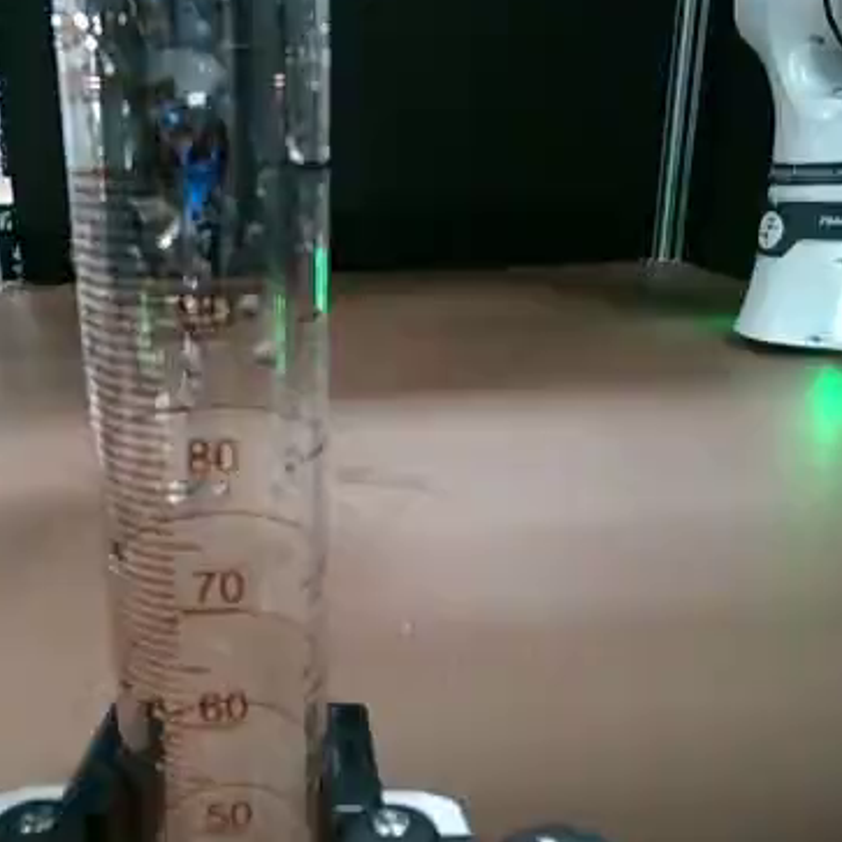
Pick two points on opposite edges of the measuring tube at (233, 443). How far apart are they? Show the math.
True size ≈ 2.8 cm
Opposite edges: (98, 443), (323, 443)
Apparent size = 323 − 98 = 225 px
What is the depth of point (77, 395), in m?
0.839
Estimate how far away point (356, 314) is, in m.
1.176
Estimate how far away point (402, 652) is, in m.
0.408
